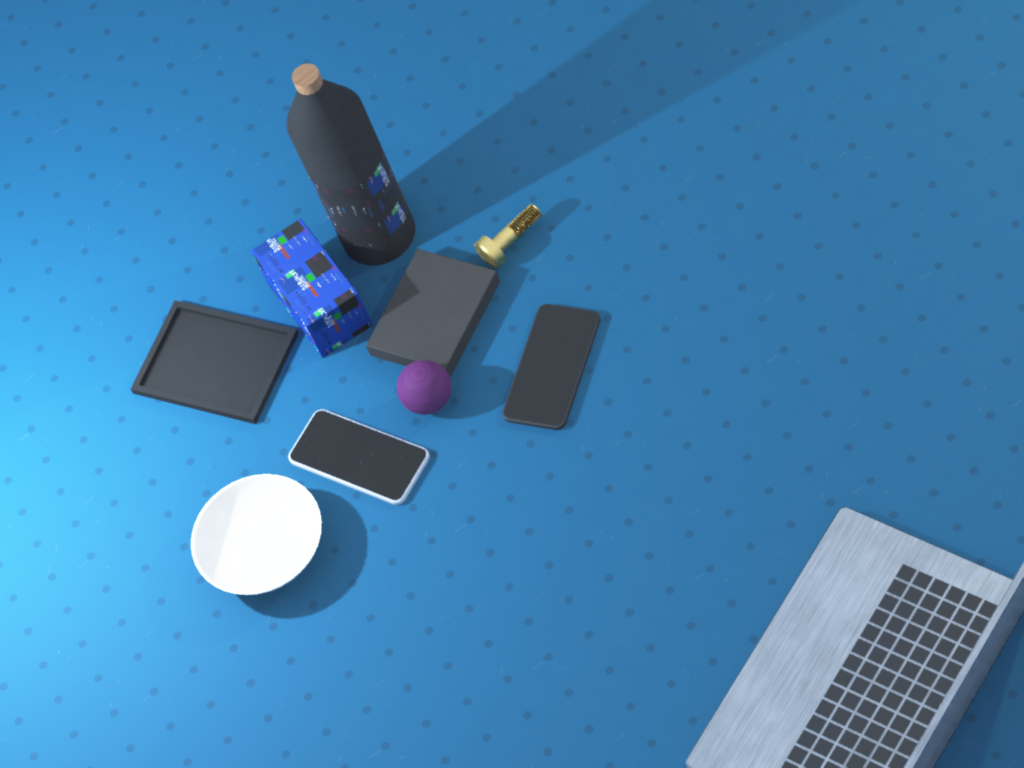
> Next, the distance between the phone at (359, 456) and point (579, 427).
0.25 metres
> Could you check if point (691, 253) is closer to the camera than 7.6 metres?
yes
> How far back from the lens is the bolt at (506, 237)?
3.48 metres
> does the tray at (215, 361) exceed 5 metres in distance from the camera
no
